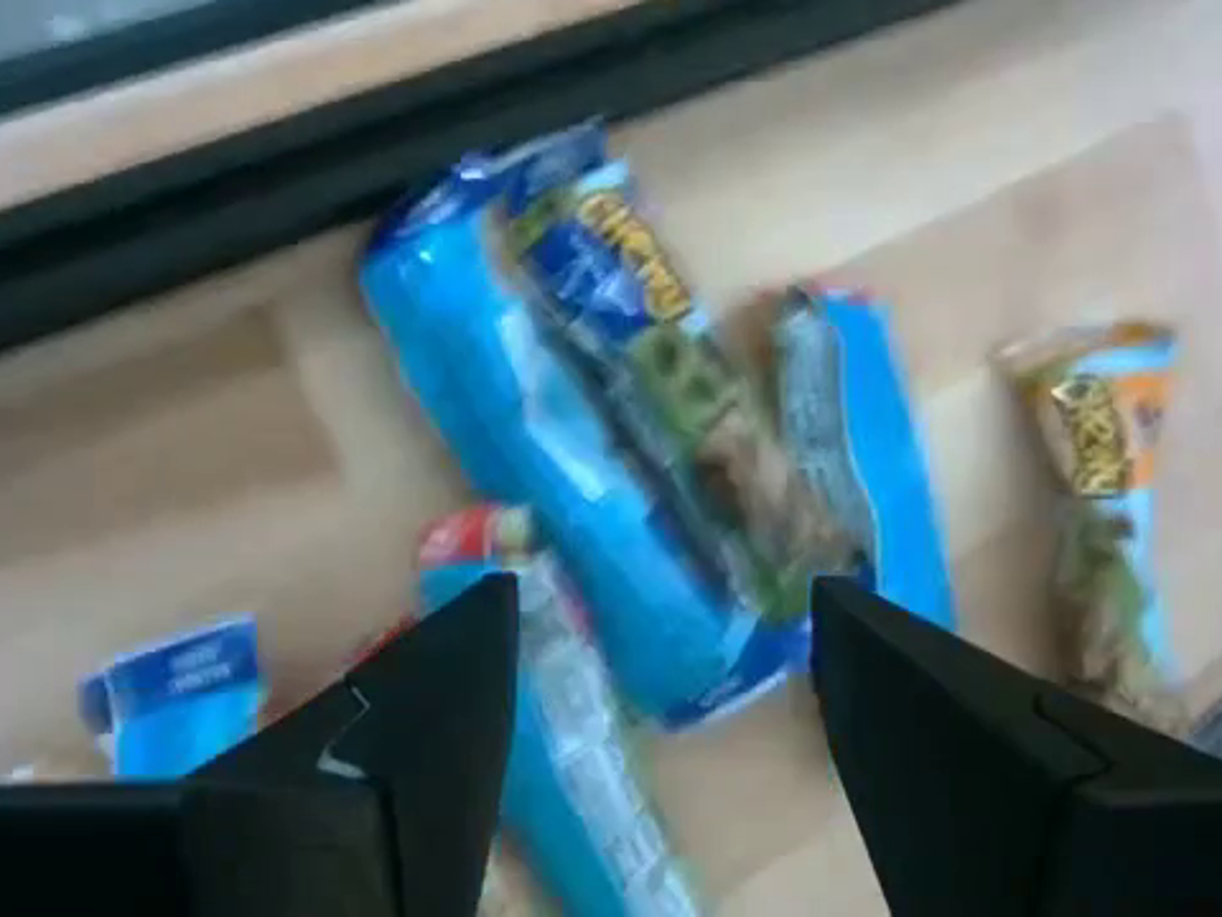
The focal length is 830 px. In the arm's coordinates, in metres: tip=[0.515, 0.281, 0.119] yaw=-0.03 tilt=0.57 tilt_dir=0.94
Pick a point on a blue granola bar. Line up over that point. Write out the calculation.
Blue granola bar: at (584, 459)
Where the gripper would land: (543, 593)
Error right in the picture ≈ 0.009 m
Error up in the picture ≈ 0.027 m
Picture right, in the arm's axes = (cos(yaw), sin(yaw)) = (cos(-0.03), sin(-0.03)) = (1.000, -0.030)
Picture up, in the arm's axes = (-sin(yaw), cos(yaw)) = (0.030, 1.000)
Move = error right * picture right + error up * picture up = 0.009 * (1.000, -0.030) + 0.027 * (0.030, 1.000) = (0.010, 0.027) m
Goal = tip + move = (0.515, 0.281) + (0.010, 0.027) = (0.525, 0.308) m
Length of the move = sqrt(0.010^2 + 0.027^2) = 0.029 m
Lined up before the move (within 0.02 m)? 0.029 >= 0.02, so no
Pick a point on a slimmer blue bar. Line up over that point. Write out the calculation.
Slimmer blue bar: at (877, 475)
Where the gripper would land: (543, 593)
Error right in the picture ≈ 0.082 m
Error up in the picture ≈ 0.025 m
Picture right, in the arm's axes = (cos(yaw), sin(yaw)) = (cos(-0.03), sin(-0.03)) = (1.000, -0.030)
Picture up, in the arm's axes = (-sin(yaw), cos(yaw)) = (0.030, 1.000)
Move = error right * picture right + error up * picture up = 0.082 * (1.000, -0.030) + 0.025 * (0.030, 1.000) = (0.083, 0.023) m
Goal = tip + move = (0.515, 0.281) + (0.083, 0.023) = (0.598, 0.304) m
Length of the move = sqrt(0.083^2 + 0.023^2) = 0.086 m
Lined up before the move (within 0.02 m)? 0.086 >= 0.02, so no
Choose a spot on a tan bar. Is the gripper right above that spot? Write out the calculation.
Tan bar: at (1106, 485)
Where the gripper would land: (543, 593)
Error right in the picture ≈ 0.152 m
Error up in the picture ≈ 0.025 m
Picture right, in the arm's axes = (cos(yaw), sin(yaw)) = (cos(-0.03), sin(-0.03)) = (1.000, -0.030)
Picture up, in the arm's axes = (-sin(yaw), cos(yaw)) = (0.030, 1.000)
Move = error right * picture right + error up * picture up = 0.152 * (1.000, -0.030) + 0.025 * (0.030, 1.000) = (0.153, 0.020) m
Goal = tip + move = (0.515, 0.281) + (0.153, 0.020) = (0.668, 0.301) m
Length of the move = sqrt(0.153^2 + 0.020^2) = 0.154 m
Lined up (within 0.02 m)? 0.154 >= 0.02, so no
